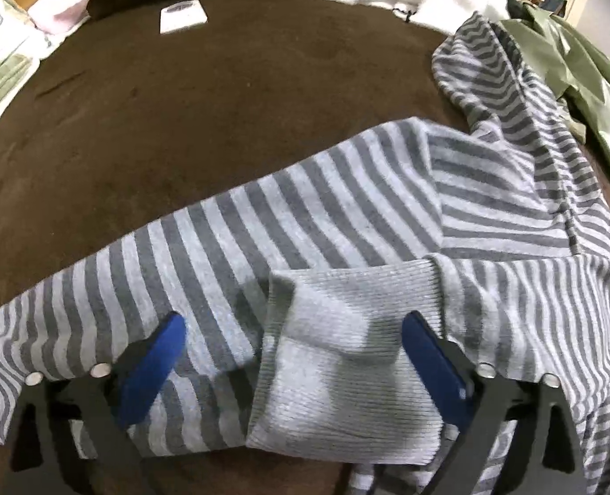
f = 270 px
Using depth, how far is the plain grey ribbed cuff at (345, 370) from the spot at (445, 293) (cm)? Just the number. 5.8
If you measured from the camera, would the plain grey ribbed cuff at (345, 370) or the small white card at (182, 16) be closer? plain grey ribbed cuff
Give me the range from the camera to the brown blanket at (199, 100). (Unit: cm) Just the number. 20.2
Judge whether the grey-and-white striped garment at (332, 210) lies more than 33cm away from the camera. No.
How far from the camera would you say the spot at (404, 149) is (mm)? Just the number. 170
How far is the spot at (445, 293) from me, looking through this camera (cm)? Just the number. 11.5
